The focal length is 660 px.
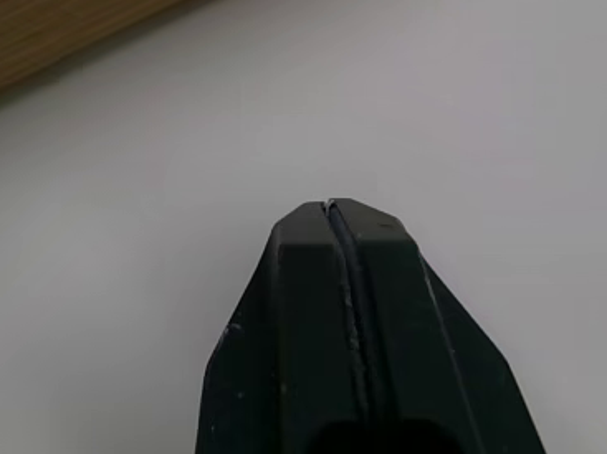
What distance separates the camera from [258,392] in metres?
0.07

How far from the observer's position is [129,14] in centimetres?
10.8

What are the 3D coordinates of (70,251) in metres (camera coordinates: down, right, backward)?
(0.004, -0.036, -0.098)

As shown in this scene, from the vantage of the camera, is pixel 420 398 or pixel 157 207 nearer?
pixel 420 398

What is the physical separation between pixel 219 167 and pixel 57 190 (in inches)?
1.04

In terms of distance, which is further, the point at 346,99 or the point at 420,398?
the point at 346,99

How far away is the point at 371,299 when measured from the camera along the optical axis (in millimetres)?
68

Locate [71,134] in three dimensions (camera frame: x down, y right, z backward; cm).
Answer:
(-1.5, -3.8, -10.5)

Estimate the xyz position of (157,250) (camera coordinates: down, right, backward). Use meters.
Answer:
(0.004, -0.023, -0.101)

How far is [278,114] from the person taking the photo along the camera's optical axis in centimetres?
11.5

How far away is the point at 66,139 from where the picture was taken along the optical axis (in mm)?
105

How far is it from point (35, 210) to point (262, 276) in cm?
4.3

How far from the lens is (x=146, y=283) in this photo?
98 mm

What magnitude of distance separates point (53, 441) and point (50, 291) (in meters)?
0.02

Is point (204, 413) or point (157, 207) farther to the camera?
point (157, 207)

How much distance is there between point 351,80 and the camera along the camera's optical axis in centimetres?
12.1

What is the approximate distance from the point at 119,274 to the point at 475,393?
2.20 inches

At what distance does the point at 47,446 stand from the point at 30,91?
57 mm

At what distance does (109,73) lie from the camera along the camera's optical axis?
111mm

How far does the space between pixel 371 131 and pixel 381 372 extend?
0.06 meters

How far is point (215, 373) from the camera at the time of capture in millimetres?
66
